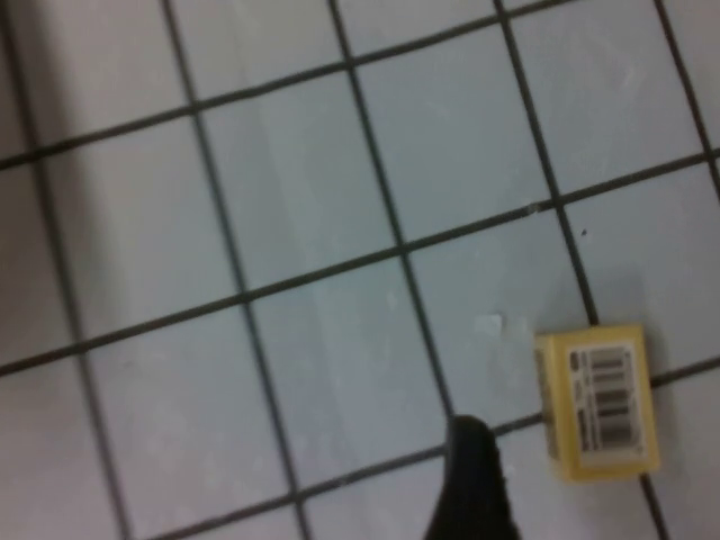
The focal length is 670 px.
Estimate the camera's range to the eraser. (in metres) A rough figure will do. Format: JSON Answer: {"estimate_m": 0.17}
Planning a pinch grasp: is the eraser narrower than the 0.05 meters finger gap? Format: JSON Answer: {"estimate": true}
